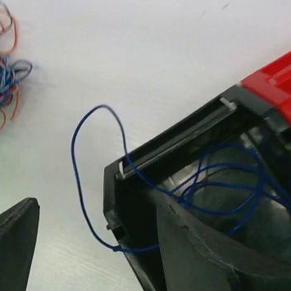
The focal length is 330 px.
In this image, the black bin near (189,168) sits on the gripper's right.
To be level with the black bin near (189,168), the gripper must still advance 0.083 metres.
